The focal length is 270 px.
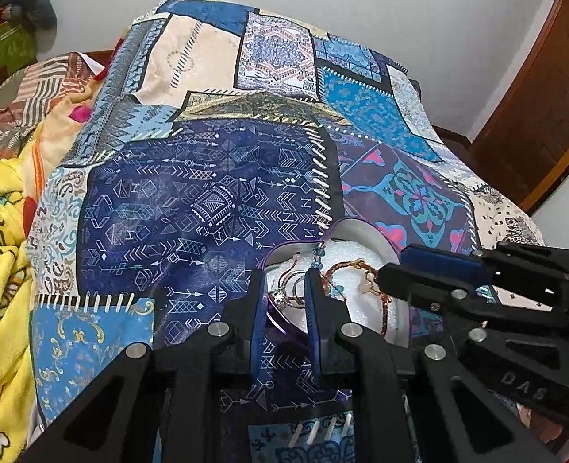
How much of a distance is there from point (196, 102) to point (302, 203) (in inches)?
10.06

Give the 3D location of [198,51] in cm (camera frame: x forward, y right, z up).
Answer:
(41.0, -16.4, 33.4)

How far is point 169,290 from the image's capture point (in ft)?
0.495

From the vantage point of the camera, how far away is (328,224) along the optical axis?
216mm

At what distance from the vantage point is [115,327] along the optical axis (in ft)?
0.458

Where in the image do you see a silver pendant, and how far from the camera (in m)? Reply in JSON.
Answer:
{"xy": [280, 297], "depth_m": 0.146}

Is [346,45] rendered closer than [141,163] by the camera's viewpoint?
No

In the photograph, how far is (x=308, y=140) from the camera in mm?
239

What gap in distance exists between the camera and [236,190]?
195 mm

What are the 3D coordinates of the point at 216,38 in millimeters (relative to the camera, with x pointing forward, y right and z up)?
(437, -141, 386)

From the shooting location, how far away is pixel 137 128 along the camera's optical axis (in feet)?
0.776

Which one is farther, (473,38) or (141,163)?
(473,38)

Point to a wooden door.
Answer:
[562, 70]

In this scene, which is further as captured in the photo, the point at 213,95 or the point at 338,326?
the point at 213,95

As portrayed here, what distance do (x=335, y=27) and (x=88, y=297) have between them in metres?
1.485

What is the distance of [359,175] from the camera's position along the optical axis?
241 millimetres

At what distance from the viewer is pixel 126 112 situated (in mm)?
250

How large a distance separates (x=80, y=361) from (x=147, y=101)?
1.028ft

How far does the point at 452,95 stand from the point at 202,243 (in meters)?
2.042
